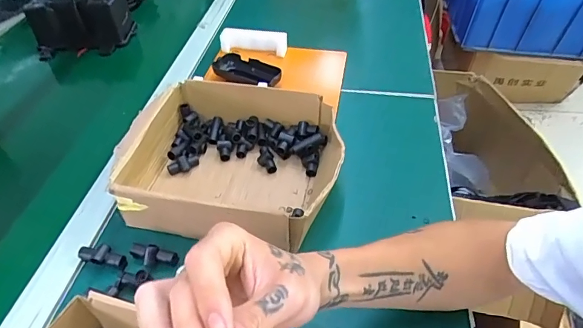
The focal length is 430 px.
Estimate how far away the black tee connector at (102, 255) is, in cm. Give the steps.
Opposite edges: (78, 251), (127, 262)
Actual span ≈ 5.3 cm
Span in pixels = √((127 - 78)² + (262 - 251)²) = 50 px
Depth = focal length · actual span / span in pixels = 430 · 5.3 / 50 = 45.6 cm
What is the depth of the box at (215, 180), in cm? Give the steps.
Opposite edges: (111, 168), (340, 168)
Actual span ≈ 28.1 cm
Span in pixels = 340 - 111 = 229 px
Depth = focal length · actual span / span in pixels = 430 · 28.1 / 229 = 52.8 cm
